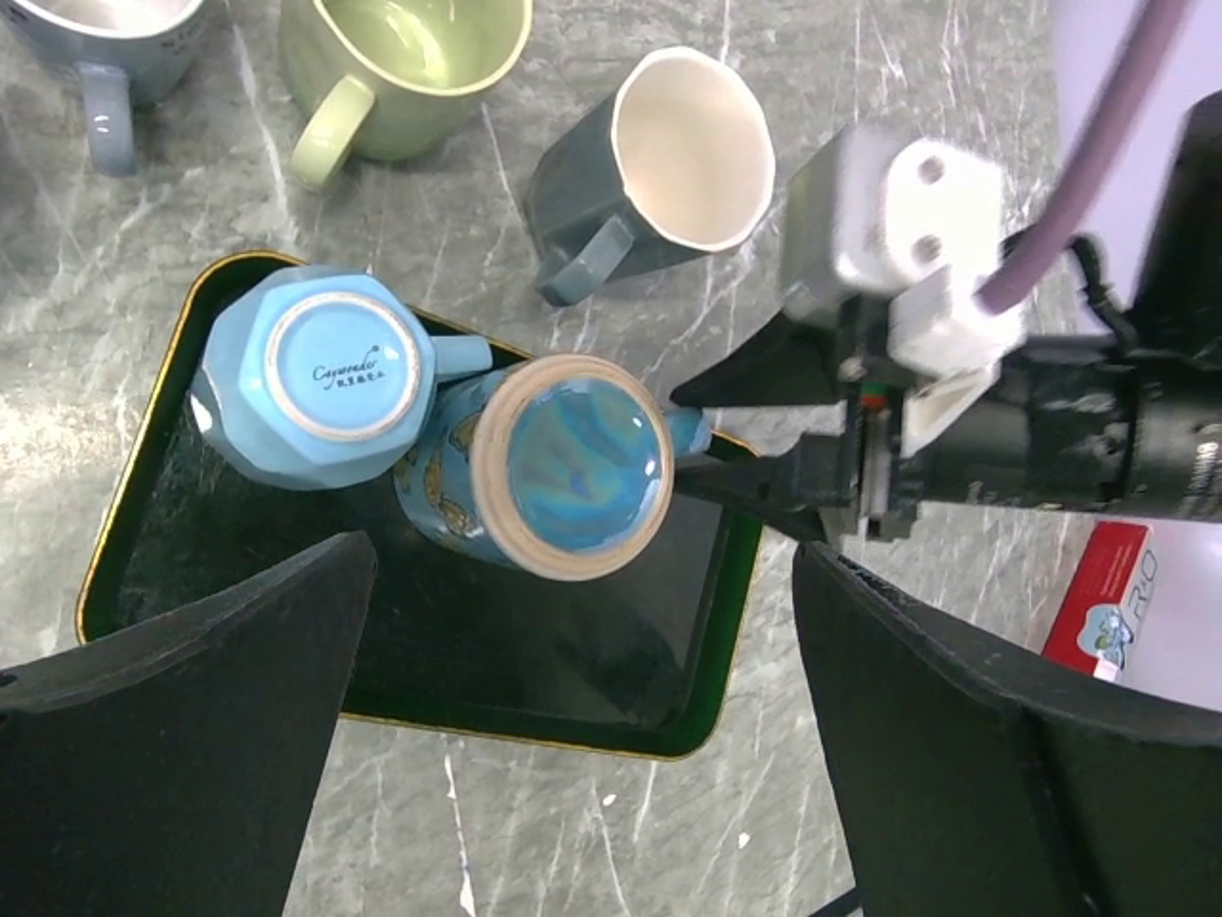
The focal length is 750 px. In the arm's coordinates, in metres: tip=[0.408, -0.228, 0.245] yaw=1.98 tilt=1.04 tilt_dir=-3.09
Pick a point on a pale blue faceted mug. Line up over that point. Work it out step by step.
Pale blue faceted mug: at (541, 463)
Where the gripper would land: (342, 524)
Error right in the picture ≈ 0.044 m
Error up in the picture ≈ 0.024 m
Picture right, in the arm's axes = (cos(yaw), sin(yaw)) = (cos(1.98), sin(1.98)) = (-0.398, 0.917)
Picture up, in the arm's axes = (-sin(yaw), cos(yaw)) = (-0.917, -0.398)
Move = error right × picture right + error up × picture up = 0.044 × (-0.398, 0.917) + 0.024 × (-0.917, -0.398) = (-0.040, 0.031) m
Target = tip + move = (0.408, -0.228) + (-0.040, 0.031) = (0.368, -0.197) m
Length of the move = √((-0.040)² + 0.031²) = 0.051 m
Lined up before moving (within 0.02 m)? 0.051 ≥ 0.02, so no
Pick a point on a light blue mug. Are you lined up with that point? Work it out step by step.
Light blue mug: at (319, 373)
Where the gripper would land: (342, 524)
Error right in the picture ≈ -0.031 m
Error up in the picture ≈ 0.048 m
Picture right, in the arm's axes = (cos(yaw), sin(yaw)) = (cos(1.98), sin(1.98)) = (-0.398, 0.917)
Picture up, in the arm's axes = (-sin(yaw), cos(yaw)) = (-0.917, -0.398)
Move = error right × picture right + error up × picture up = -0.031 × (-0.398, 0.917) + 0.048 × (-0.917, -0.398) = (-0.032, -0.048) m
Target = tip + move = (0.408, -0.228) + (-0.032, -0.048) = (0.376, -0.276) m
Length of the move = √((-0.032)² + (-0.048)²) = 0.058 m
Lined up (within 0.02 m)? 0.058 ≥ 0.02, so no
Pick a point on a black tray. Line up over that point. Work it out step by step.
Black tray: at (613, 663)
Where the gripper would land: (342, 524)
Error right in the picture ≈ 0.146 m
Error up in the picture ≈ -0.078 m
Picture right, in the arm's axes = (cos(yaw), sin(yaw)) = (cos(1.98), sin(1.98)) = (-0.398, 0.917)
Picture up, in the arm's axes = (-sin(yaw), cos(yaw)) = (-0.917, -0.398)
Move = error right × picture right + error up × picture up = 0.146 × (-0.398, 0.917) + (-0.078) × (-0.917, -0.398) = (0.013, 0.165) m
Target = tip + move = (0.408, -0.228) + (0.013, 0.165) = (0.421, -0.063) m
Length of the move = √(0.013² + 0.165²) = 0.166 m
Lined up before moving (within 0.02 m)? 0.166 ≥ 0.02, so no
